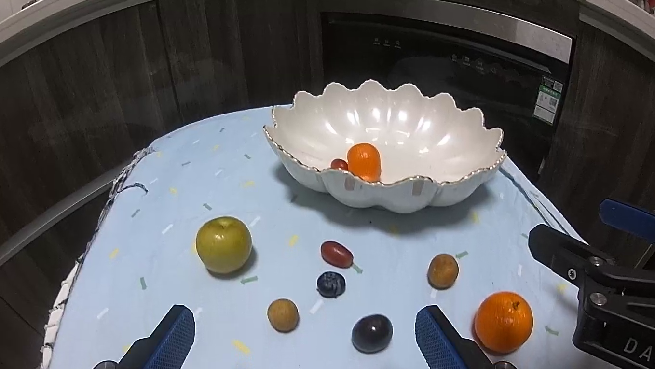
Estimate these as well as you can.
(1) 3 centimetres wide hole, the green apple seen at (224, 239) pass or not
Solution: no
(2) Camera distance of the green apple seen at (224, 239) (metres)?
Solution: 0.227 metres
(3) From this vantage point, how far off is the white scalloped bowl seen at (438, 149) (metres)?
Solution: 0.367 metres
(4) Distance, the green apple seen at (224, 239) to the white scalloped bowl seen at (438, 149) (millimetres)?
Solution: 307 millimetres
